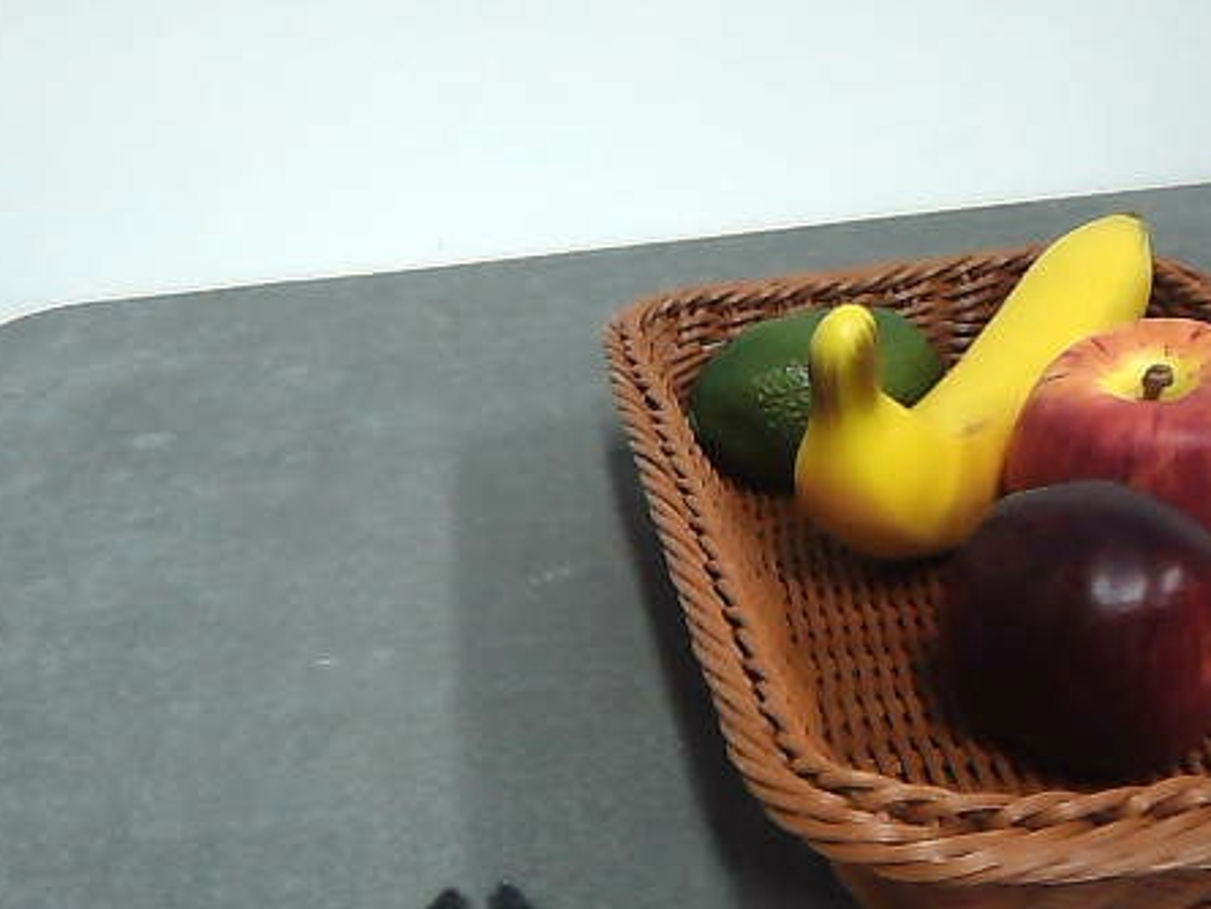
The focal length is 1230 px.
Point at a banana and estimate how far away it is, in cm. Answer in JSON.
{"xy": [891, 477], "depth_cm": 32.3}
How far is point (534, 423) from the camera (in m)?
0.51
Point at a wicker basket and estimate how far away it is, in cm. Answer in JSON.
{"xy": [983, 858], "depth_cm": 20.5}
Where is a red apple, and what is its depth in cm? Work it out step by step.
Pixel: (1092, 600)
Edge pixels: (1089, 483), (1089, 774)
Span in the image = 774 - 483 = 291 px
True span ~ 6.4 cm
Distance = focal length * true span / span in the image = 1230 * 6.4 / 291 = 27.1 cm
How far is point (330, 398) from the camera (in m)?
0.56
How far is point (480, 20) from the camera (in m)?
0.65
